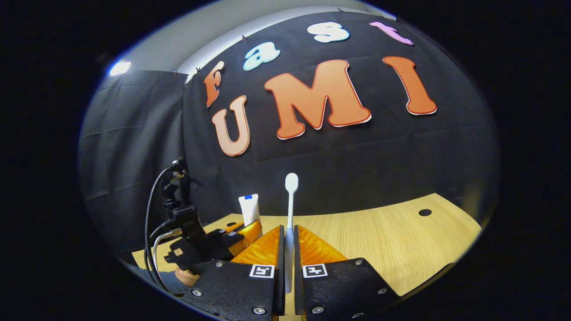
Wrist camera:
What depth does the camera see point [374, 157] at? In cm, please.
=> 42.6
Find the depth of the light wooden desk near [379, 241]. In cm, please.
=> 25.7
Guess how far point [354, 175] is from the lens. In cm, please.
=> 47.5
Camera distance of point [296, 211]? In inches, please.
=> 24.3
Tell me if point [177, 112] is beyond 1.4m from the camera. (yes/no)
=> no
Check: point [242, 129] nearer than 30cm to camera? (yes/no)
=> no
